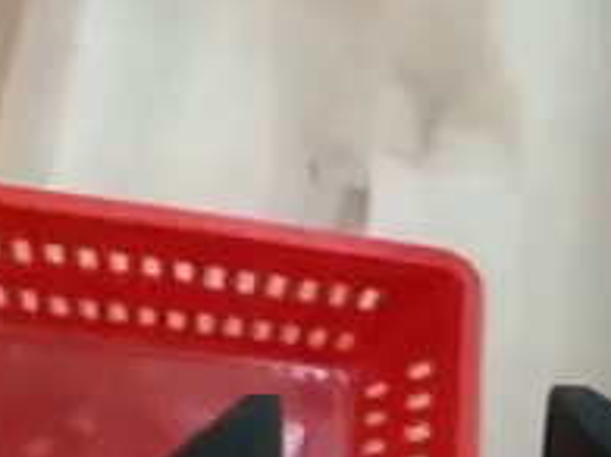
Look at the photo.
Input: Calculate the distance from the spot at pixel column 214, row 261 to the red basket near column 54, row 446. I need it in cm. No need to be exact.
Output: They're about 7 cm apart.
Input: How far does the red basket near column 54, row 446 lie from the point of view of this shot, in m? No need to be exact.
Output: Approximately 0.25 m.
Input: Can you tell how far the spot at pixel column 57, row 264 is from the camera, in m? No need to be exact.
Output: About 0.23 m from the camera.
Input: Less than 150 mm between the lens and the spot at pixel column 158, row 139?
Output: no
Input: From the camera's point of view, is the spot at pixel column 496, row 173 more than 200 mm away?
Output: yes
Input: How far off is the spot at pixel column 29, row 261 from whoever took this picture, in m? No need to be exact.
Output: I'd say 0.23 m.
